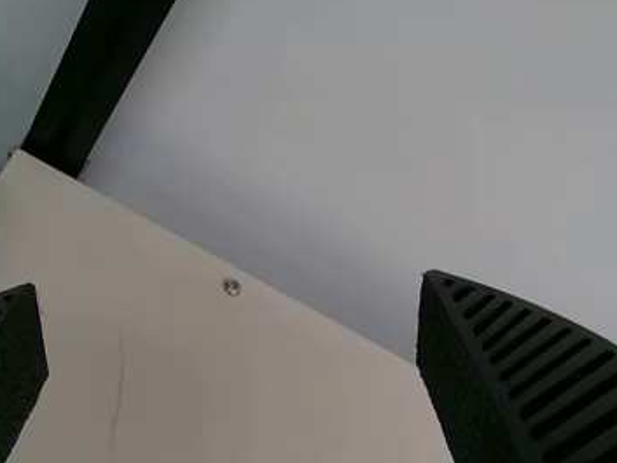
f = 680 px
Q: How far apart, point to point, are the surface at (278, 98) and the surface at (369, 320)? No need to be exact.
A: 22 centimeters
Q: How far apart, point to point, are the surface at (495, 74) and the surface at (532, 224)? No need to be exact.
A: 12 centimeters
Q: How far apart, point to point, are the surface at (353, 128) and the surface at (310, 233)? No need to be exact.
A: 10 centimeters
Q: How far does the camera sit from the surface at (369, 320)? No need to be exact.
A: 58 centimeters
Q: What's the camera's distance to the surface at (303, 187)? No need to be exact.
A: 50 centimeters
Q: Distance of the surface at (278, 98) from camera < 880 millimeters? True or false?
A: True
